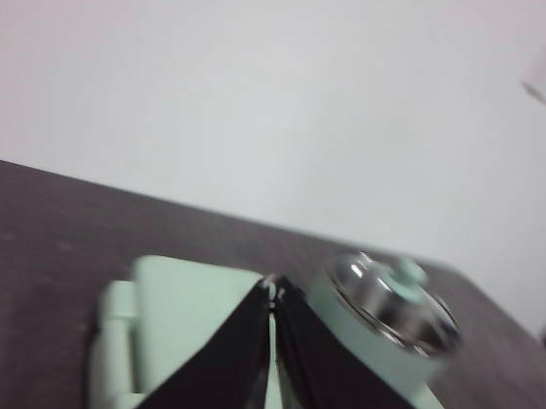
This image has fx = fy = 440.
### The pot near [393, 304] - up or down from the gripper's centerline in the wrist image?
Down.

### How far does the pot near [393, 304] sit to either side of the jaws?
13.2 centimetres right.

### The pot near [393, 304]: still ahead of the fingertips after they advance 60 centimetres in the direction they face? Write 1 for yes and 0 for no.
0

